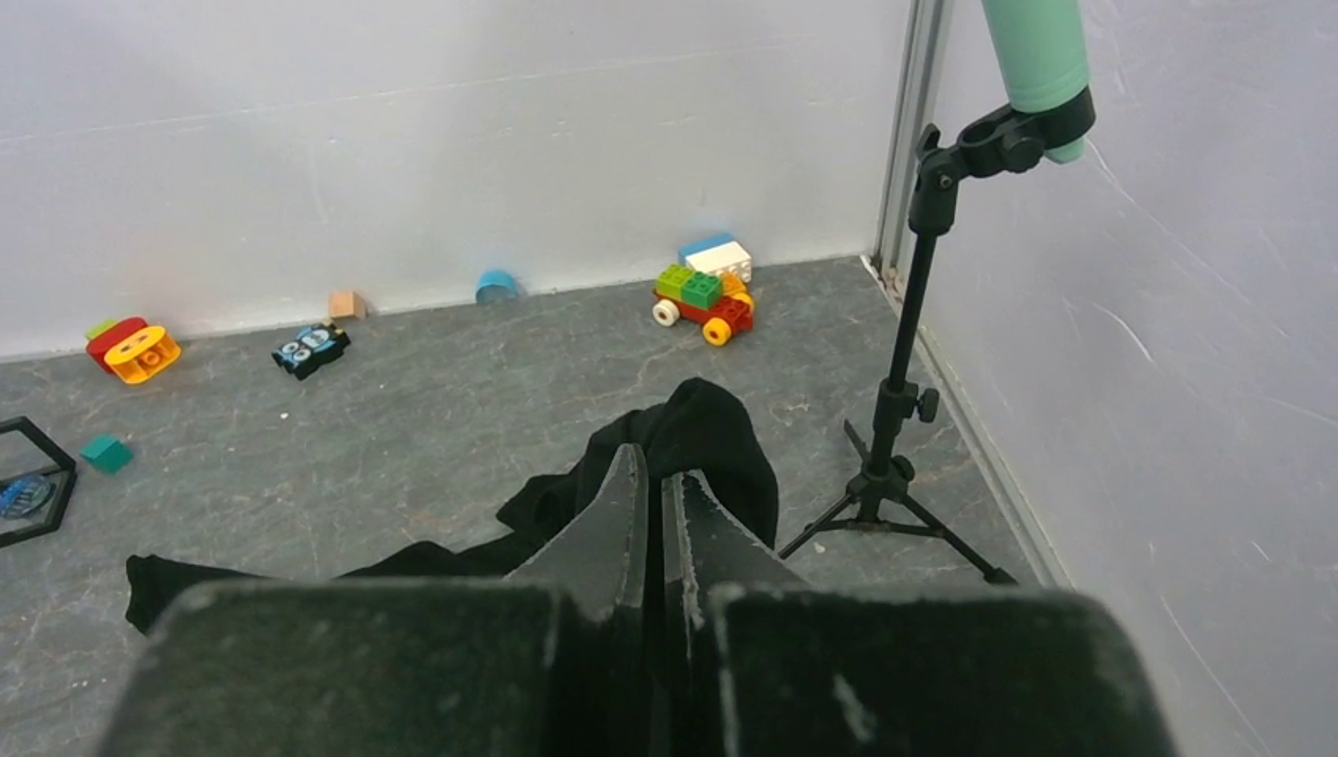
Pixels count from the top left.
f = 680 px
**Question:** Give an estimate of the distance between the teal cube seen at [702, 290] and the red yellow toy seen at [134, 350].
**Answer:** 61.6 cm.

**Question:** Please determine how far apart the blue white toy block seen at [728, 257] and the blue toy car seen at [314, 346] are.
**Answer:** 45.7 cm.

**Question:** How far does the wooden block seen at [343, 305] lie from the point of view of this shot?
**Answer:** 78.7 cm.

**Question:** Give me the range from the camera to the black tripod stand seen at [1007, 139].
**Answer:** 30.2 cm.

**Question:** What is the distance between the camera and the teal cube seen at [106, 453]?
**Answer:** 64.1 cm.

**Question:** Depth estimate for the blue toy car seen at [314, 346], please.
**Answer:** 72.9 cm.

